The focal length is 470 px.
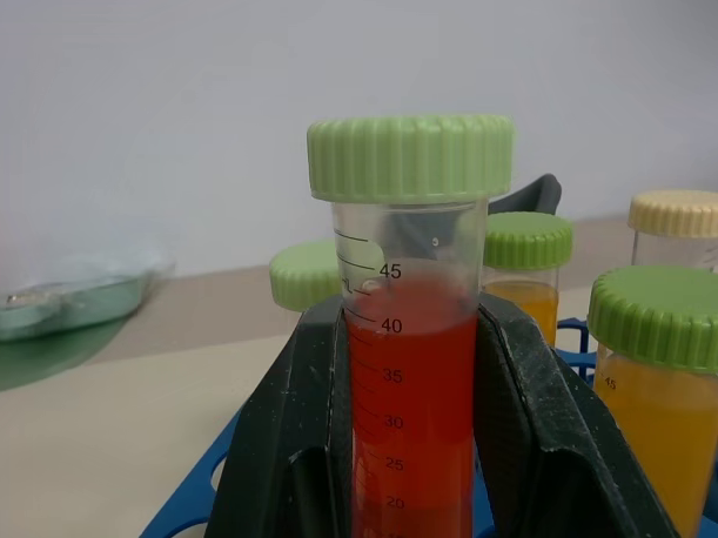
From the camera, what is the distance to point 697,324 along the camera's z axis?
0.089 meters

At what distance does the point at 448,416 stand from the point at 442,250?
1.18 inches

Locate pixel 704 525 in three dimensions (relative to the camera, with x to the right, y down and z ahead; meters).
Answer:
(0.102, 0.076, 0.135)

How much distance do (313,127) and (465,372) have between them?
0.048 metres

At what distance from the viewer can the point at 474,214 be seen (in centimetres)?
7.1

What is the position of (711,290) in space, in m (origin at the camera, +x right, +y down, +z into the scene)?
(0.077, 0.005, 0.100)

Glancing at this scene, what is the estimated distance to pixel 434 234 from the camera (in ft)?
0.228

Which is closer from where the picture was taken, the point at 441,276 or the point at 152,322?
the point at 441,276

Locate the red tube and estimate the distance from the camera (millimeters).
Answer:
[408,372], 76 millimeters

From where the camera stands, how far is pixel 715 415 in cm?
10.0

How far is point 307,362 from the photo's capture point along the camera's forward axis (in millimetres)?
71

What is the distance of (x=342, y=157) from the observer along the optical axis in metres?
0.066

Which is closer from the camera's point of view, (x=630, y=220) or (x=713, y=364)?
(x=713, y=364)

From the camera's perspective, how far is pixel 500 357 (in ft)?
0.230

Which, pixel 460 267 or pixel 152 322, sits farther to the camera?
pixel 152 322

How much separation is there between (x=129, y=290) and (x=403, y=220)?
0.444 meters

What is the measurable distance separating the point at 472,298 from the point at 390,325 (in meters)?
0.015

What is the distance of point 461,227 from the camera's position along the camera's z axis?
0.070 metres
